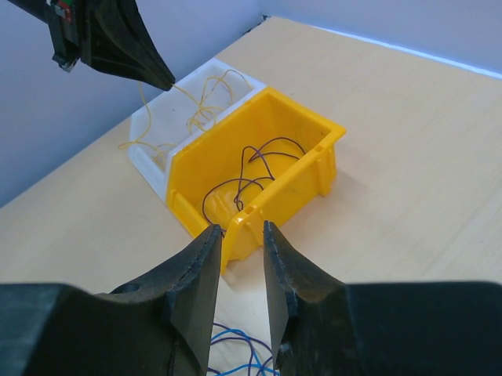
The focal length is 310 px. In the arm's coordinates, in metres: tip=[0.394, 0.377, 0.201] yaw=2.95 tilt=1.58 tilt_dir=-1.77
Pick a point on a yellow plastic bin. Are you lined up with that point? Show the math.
Yellow plastic bin: pixel (269, 117)
Spot straight below the gripper: (294, 332)
Gap right in the picture: about 0.002 m
Gap up in the picture: about 0.227 m
Picture right, in the arm's axes = (cos(yaw), sin(yaw)) = (cos(2.95), sin(2.95)) = (-0.982, 0.190)
Picture up, in the arm's axes = (-sin(yaw), cos(yaw)) = (-0.190, -0.982)
Move = gap right * picture right + gap up * picture up = 0.002 * (-0.982, 0.190) + 0.227 * (-0.190, -0.982) = (-0.045, -0.223) m
Target = tip + move = (0.394, 0.377) + (-0.045, -0.223) = (0.349, 0.154) m
Distance to move = sqrt((-0.045)^2 + (-0.223)^2) = 0.227 m
Lined up (within 0.02 m)? 0.227 >= 0.02, so no
